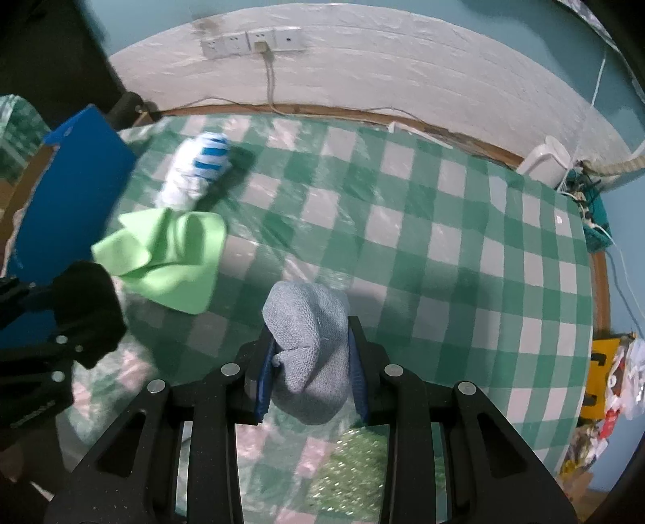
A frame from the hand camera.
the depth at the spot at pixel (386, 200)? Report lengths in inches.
Approx. 8.4in

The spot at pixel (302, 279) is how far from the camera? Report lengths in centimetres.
Approx. 20.1cm

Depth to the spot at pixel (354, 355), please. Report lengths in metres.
Approx. 0.089m

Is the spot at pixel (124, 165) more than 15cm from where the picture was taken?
Yep

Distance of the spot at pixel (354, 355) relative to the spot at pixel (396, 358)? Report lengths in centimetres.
Approx. 11.0cm

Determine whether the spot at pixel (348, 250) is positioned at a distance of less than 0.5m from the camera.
Yep

